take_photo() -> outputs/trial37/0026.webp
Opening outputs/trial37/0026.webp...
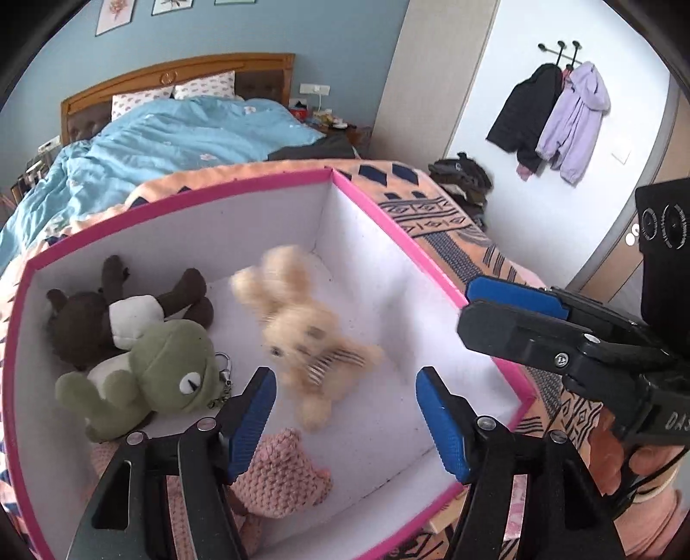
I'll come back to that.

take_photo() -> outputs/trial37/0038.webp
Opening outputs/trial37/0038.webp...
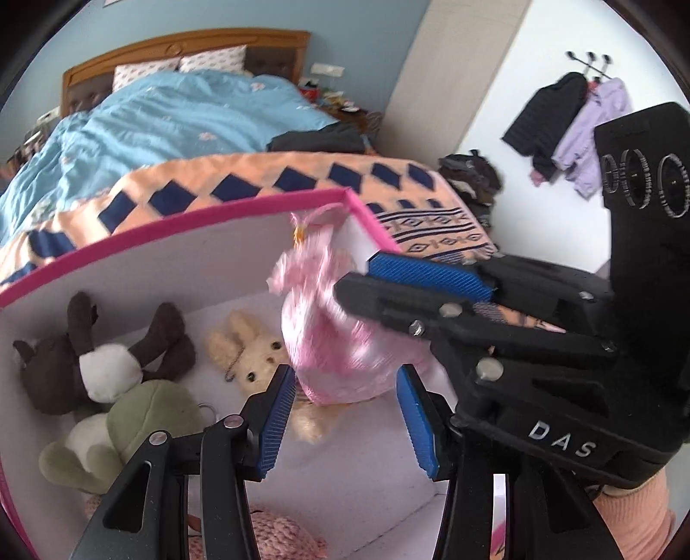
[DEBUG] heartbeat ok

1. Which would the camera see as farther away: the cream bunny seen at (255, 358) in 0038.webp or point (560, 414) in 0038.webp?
The cream bunny seen at (255, 358) in 0038.webp is further.
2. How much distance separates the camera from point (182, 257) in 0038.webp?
14.5 centimeters or so.
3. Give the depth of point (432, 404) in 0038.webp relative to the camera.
Depth: 8.4 centimeters.
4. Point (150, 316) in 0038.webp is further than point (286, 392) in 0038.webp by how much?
Point (150, 316) in 0038.webp is farther by 6.0 centimeters.
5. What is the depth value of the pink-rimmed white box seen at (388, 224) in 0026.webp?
I'd estimate 18.6 centimeters.
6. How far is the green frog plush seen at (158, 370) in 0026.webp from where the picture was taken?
It's 12.8 centimeters away.
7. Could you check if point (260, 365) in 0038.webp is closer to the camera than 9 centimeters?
nope
